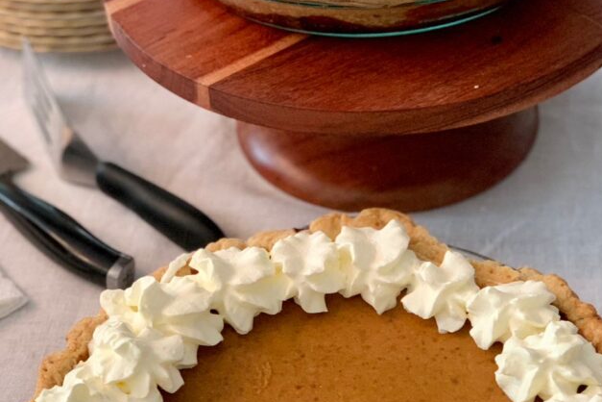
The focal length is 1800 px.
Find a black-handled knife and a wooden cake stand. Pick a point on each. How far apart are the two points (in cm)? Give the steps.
Black-handled knife: at (111, 174), depth ≈ 96.0 cm
Wooden cake stand: at (393, 81), depth ≈ 87.8 cm
Offset in the image plane ≈ 15.5 cm
Depth offset = 96.0 - 87.8 = 8.2 cm
Total distance = sqrt(offset in the image plane^2 + depth offset^2) = sqrt(15.5^2 + 8.2^2) = 17.5 cm
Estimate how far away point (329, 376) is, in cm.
81.3
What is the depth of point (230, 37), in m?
0.904
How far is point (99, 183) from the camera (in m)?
0.965
